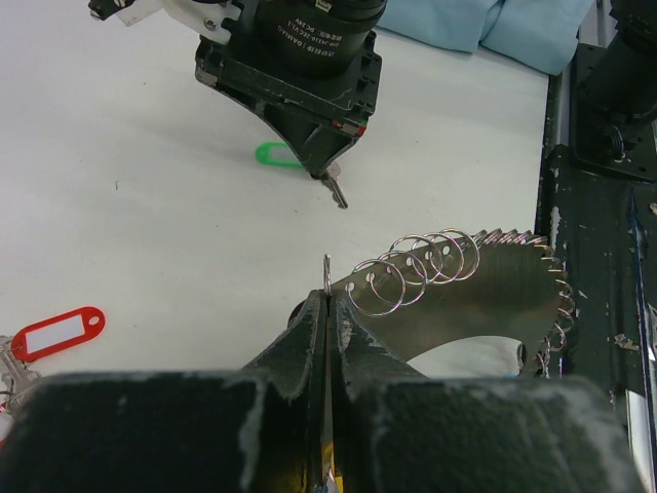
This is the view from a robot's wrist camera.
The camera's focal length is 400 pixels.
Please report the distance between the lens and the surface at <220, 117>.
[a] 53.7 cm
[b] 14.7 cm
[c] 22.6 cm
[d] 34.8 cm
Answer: d
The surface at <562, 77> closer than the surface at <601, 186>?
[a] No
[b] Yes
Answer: a
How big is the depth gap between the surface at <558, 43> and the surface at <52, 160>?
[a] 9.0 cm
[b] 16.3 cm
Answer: a
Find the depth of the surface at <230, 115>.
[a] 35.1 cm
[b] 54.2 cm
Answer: a
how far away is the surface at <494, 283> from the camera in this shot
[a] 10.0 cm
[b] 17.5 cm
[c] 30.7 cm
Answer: b
